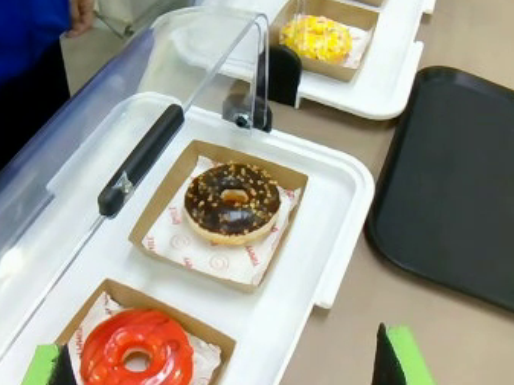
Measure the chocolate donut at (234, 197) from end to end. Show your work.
Physical size: about 9.1 cm
Edge pixels: (185, 204), (279, 204)
Size in pixels = 279 - 185 = 94 px
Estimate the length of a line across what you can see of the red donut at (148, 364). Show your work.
Physical size: about 8.8 cm
Edge pixels: (81, 364), (192, 364)
Size in pixels = 192 - 81 = 111 px
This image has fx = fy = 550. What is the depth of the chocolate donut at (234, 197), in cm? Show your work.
Depth = focal length * physical size / size in pixels = 550 * 9.1 / 94 = 53.2 cm
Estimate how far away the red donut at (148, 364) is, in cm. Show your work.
Depth = focal length * physical size / size in pixels = 550 * 8.8 / 111 = 43.6 cm
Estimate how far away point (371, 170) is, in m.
0.589
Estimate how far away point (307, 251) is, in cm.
51.8
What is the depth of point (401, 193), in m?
0.567
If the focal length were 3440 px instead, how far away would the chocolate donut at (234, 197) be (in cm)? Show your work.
Depth = focal length * physical size / size in pixels = 3440 * 9.1 / 94 = 333.0 cm
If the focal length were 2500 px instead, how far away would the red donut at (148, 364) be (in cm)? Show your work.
Depth = focal length * physical size / size in pixels = 2500 * 8.8 / 111 = 198.2 cm
